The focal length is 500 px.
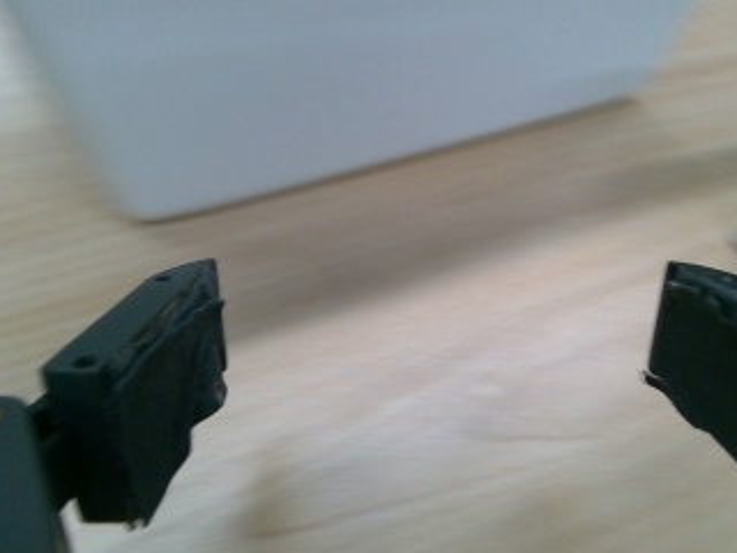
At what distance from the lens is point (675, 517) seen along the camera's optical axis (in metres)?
0.114

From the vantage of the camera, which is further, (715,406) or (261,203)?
(261,203)

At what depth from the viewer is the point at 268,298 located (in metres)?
0.149

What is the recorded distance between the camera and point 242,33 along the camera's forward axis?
0.123m

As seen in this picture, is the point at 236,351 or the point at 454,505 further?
the point at 236,351

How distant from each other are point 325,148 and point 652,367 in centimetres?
11.2

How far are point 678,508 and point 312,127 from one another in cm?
14.0

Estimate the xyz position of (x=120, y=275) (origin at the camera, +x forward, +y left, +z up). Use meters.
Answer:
(0.153, 0.074, 0.000)

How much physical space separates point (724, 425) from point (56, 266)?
173mm

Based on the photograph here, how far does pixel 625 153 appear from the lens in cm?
19.0

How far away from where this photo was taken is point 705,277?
81 mm

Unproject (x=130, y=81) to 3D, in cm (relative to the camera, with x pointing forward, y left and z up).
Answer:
(12.2, 5.7, 4.7)

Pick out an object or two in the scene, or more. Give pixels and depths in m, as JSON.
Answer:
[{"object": "white wall", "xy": [337, 79], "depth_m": 0.143}]

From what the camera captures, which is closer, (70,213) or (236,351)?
(236,351)

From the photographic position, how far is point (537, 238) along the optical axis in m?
0.164

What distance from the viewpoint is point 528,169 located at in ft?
0.603

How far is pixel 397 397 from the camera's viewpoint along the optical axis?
131 mm

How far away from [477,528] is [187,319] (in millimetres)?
80
